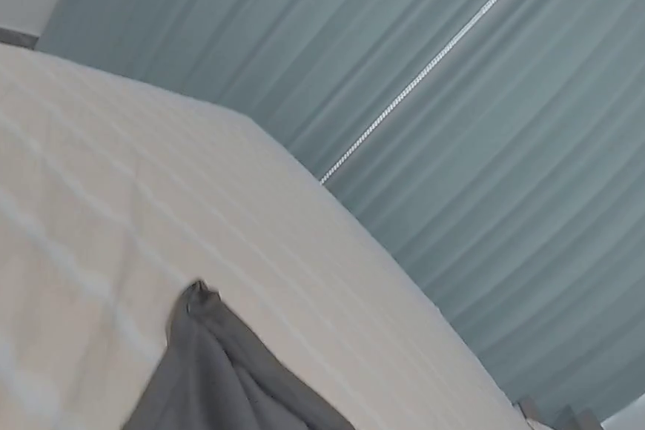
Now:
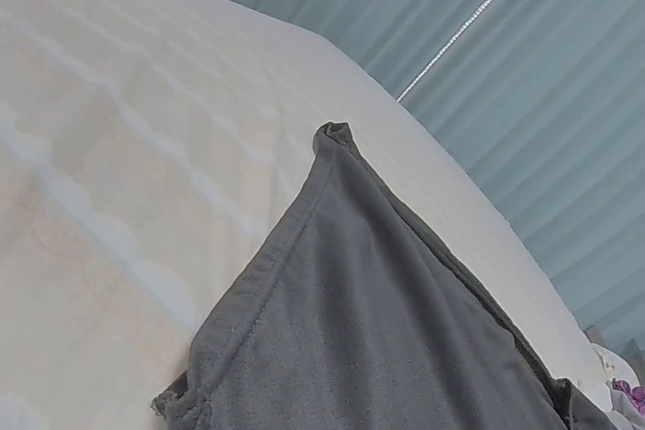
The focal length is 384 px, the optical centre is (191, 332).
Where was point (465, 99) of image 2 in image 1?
[393, 176]
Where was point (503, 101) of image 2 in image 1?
[432, 176]
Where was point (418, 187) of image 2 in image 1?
[331, 320]
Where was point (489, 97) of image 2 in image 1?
[417, 173]
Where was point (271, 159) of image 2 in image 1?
[60, 396]
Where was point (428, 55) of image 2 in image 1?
[356, 132]
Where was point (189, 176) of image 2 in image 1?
out of view
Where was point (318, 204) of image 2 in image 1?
out of view
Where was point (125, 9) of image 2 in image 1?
out of view
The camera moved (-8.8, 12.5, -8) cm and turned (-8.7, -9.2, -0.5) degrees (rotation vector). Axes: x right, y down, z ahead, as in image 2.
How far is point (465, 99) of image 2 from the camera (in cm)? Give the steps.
Same point in image 1: (393, 176)
Lens distortion: too large to triangulate
Depth ≈ 113.3 cm
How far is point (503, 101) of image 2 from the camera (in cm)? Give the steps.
Same point in image 1: (432, 176)
Lens distortion: too large to triangulate
Depth ≈ 105.0 cm
